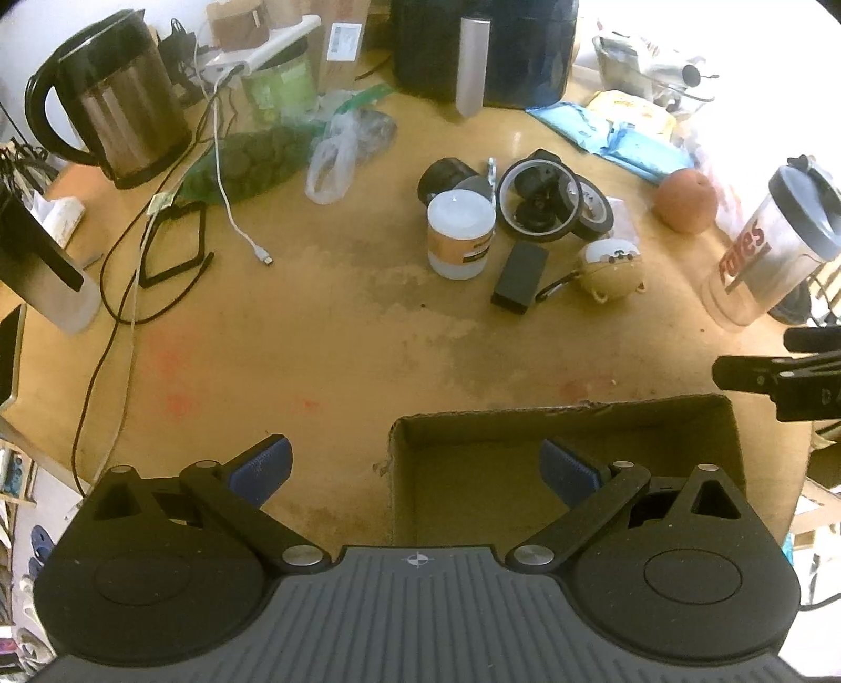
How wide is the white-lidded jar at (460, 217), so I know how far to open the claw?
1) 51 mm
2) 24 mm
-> 1)
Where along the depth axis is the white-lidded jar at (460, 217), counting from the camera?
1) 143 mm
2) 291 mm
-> 2)
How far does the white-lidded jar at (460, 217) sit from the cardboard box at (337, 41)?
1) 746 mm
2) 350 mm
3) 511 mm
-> 2)
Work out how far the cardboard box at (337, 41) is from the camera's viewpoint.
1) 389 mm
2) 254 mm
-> 1)
